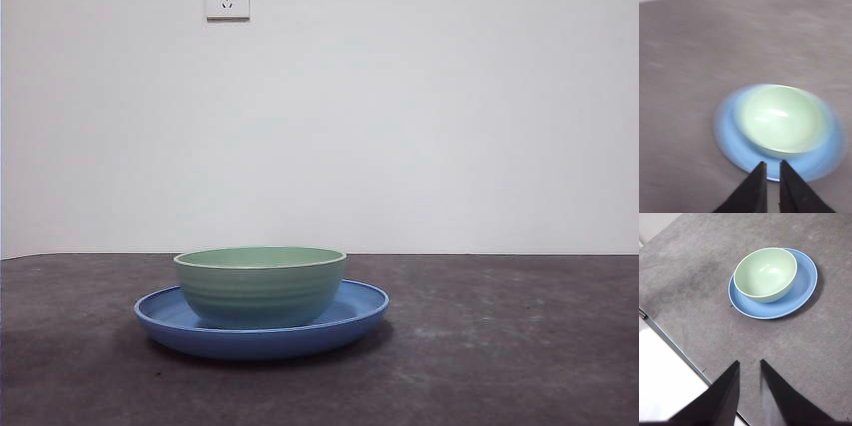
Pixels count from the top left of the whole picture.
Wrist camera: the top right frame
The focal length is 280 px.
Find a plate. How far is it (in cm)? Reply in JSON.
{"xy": [722, 133], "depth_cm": 46.8}
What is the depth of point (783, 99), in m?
0.51
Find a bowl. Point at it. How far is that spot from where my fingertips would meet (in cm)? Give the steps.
Where the fingertips would meet: at (776, 169), depth ≈ 12.3 cm
Bowl: at (784, 119), depth ≈ 50.8 cm
Ahead = object depth - fingertip depth = 50.8 - 12.3 = 38.5 cm
Right of the fingertips ≈ 1.9 cm
Down from the fingertips ≈ 0.2 cm
Distance = sqrt(ahead^2 + right^2 + down^2) = sqrt(38.5^2 + 1.9^2 + 0.2^2) = 38.5 cm
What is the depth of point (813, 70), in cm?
62.0
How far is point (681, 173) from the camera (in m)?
0.42
